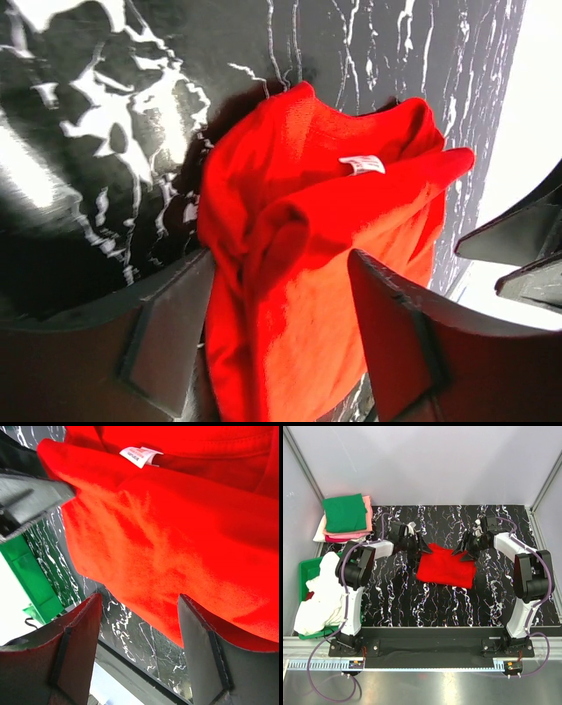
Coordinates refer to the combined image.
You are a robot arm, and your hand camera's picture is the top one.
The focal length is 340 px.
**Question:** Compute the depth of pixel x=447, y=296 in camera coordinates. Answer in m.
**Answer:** 0.628 m

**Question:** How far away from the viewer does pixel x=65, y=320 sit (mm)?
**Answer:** 69 mm

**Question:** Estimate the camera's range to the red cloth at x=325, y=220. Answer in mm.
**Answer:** 143 mm

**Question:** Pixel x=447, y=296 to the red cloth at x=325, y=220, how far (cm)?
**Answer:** 58.3 cm

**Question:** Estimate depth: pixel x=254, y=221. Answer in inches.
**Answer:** 5.8 in

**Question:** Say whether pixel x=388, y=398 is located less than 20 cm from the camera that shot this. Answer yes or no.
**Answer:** yes

